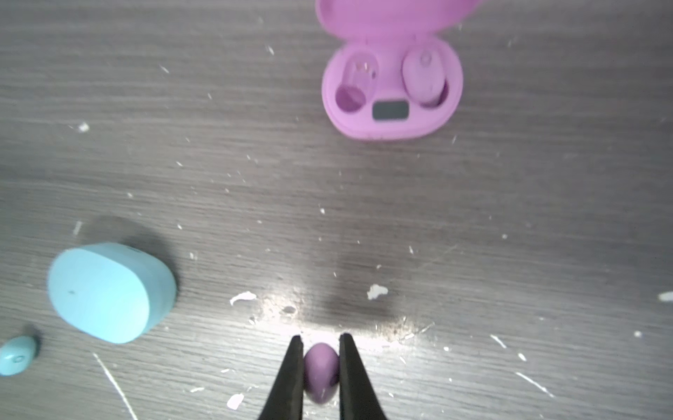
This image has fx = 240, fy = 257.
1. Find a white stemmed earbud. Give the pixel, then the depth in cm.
I don't see a white stemmed earbud.
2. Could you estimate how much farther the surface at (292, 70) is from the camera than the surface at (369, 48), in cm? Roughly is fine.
About 2cm further away.
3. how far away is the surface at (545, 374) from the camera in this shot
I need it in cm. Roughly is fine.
Around 12cm.
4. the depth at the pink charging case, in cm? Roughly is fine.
Its depth is about 10cm.
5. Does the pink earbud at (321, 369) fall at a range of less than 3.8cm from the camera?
no
